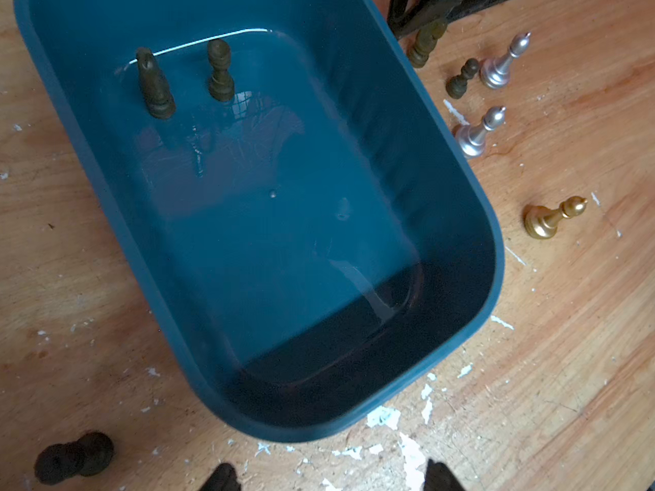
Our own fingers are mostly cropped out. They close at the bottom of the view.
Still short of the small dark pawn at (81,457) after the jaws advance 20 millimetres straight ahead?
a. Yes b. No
a
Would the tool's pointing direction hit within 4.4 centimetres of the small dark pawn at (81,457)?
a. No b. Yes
a
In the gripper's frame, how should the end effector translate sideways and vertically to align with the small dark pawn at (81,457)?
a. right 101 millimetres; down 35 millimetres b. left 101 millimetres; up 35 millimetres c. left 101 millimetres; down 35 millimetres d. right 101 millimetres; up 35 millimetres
c
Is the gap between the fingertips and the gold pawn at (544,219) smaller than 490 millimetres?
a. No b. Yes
b
